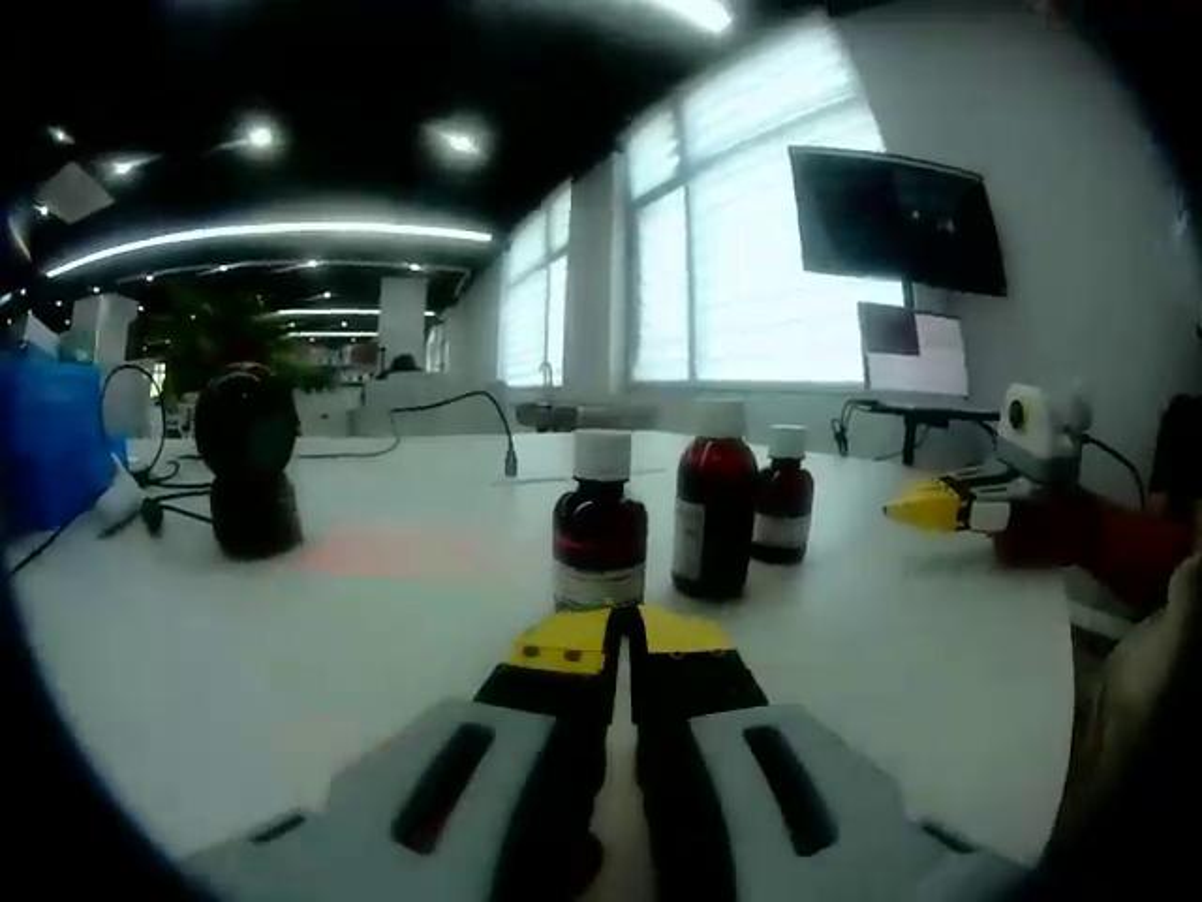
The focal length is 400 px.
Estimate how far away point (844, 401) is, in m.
1.231
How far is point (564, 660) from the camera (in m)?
0.082
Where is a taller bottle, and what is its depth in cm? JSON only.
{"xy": [714, 523], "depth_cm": 21.0}
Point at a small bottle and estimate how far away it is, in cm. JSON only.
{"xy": [782, 495], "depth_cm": 25.3}
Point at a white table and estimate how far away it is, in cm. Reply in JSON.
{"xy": [339, 639], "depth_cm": 15.2}
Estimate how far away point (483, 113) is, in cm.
190.8
